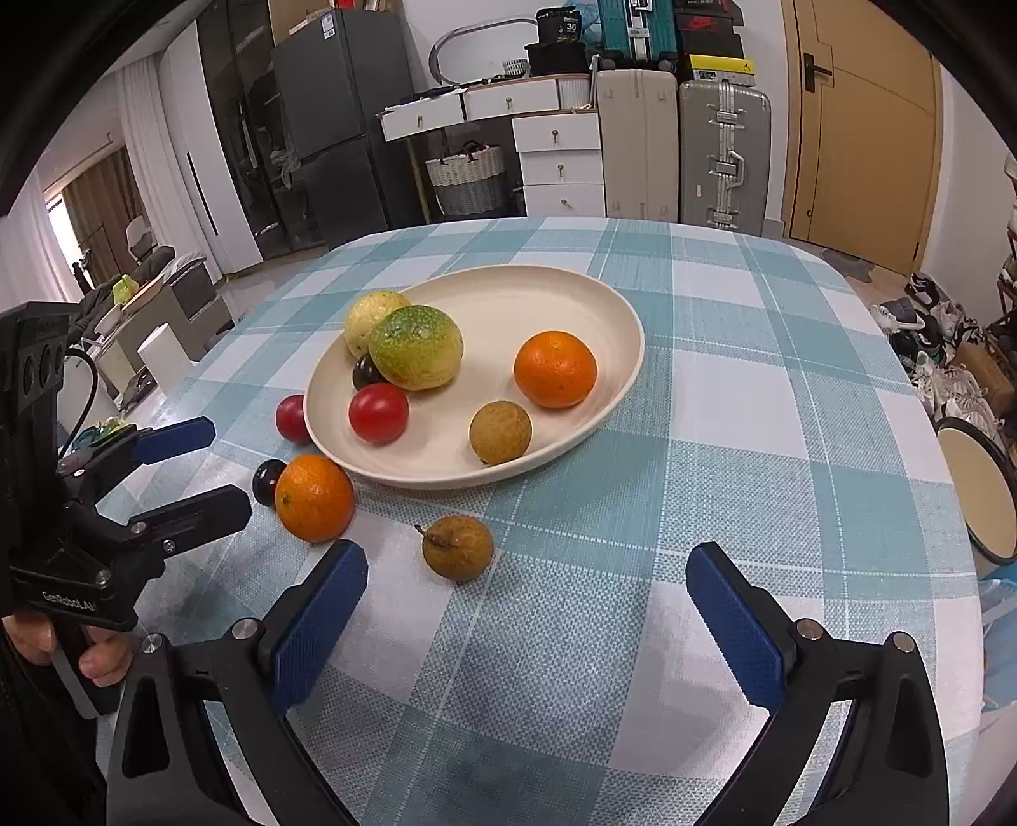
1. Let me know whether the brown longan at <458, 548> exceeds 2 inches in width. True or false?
False
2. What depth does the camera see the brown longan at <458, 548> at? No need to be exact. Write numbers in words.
Five inches
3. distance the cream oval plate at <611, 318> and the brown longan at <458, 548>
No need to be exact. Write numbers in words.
Seven inches
